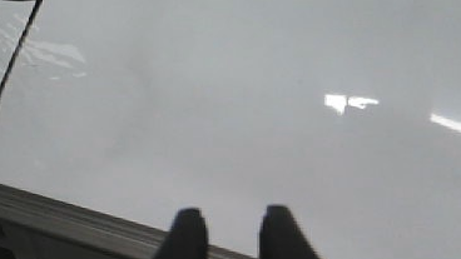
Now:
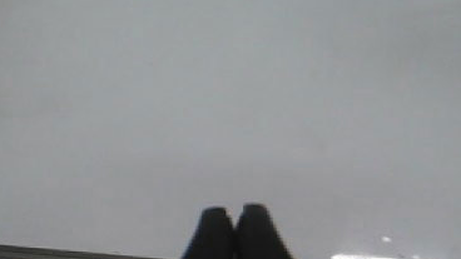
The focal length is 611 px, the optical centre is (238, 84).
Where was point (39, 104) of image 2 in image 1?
[192, 103]
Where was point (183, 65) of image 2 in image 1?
[336, 88]
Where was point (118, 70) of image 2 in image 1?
[269, 82]
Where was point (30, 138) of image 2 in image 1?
[182, 135]
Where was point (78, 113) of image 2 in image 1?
[228, 118]
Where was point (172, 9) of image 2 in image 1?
[330, 25]
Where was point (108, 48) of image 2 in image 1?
[261, 57]
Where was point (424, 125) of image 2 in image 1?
out of view
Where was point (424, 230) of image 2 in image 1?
out of view
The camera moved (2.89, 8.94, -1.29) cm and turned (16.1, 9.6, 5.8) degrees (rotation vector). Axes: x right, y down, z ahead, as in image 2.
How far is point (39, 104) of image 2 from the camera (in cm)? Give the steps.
In image 1: (192, 103)
Lens distortion: small
Corrected for the turn = (192, 103) rotated by (-16.1, -9.6, -5.8) degrees = (93, 295)
Disparity in y = 295 - 104 = 191 px
Pixels from centre = 295 - 84 = 211 px
Depth = (focal length * move down - pixels from centre * move ahead) / disparity = (611 * 8.94 - 211 * (-1.29)) / 191 = (5462.34 - (-272.19)) / 191 = 5734.53 / 191 = 30.0 cm
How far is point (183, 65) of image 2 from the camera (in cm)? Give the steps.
In image 1: (336, 88)
Lens distortion: small
Corrected for the turn = (336, 88) rotated by (-16.1, -9.6, -5.8) degrees = (243, 258)
Disparity in y = 258 - 65 = 193 px
Pixels from centre = 258 - 84 = 174 px
Depth = (focal length * move down - pixels from centre * move ahead) / disparity = (611 * 8.94 - 174 * (-1.29)) / 193 = (5462.34 - (-224.46)) / 193 = 5686.8 / 193 = 29.5 cm
